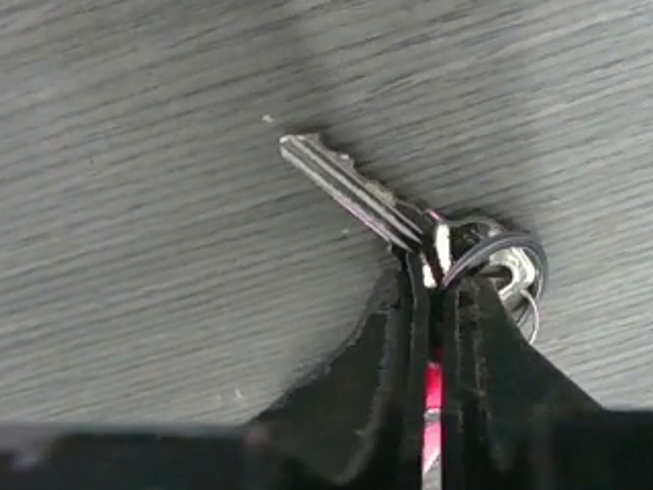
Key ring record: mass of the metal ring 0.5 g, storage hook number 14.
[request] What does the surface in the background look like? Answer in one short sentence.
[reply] It is a flat grey surface with a streaky, wood-like grain.
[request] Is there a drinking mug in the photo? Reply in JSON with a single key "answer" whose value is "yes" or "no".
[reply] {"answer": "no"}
[request] Is pixel column 572, row 94 more distant from the camera than 0.058m?
[reply] Yes.
[request] Camera distance of the keys at column 349, row 182, in m?
[reply] Approximately 0.141m.
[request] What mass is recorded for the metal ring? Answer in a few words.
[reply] 0.5 g
[request] Check whether the distance from the camera to pixel column 317, row 29 exceeds 0.22m.
[reply] No.
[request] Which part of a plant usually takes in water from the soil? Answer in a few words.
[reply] The roots
[request] the depth at pixel column 274, row 148, in m?
[reply] Approximately 0.140m.
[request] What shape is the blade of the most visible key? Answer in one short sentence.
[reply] It is long, straight and narrow, with a notched edge.
